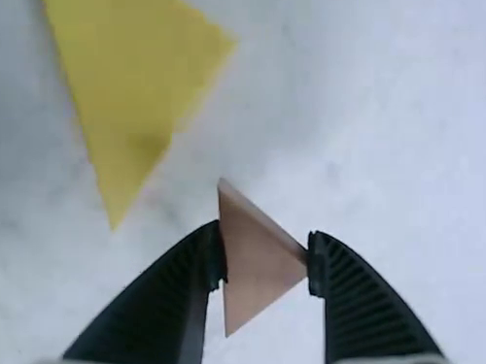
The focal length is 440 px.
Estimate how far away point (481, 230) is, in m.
0.176
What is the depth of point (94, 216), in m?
0.139
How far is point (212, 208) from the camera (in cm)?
14.7
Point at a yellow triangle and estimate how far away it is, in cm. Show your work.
Pixel: (141, 53)
Endpoints: (69, 87), (231, 39)
Apparent span = √((231 - 69)² + (87 - 39)²) = 169 px
Real span ≈ 4.8 cm
Distance = focal length · real span / apparent span = 440 · 4.8 / 169 = 12.5 cm
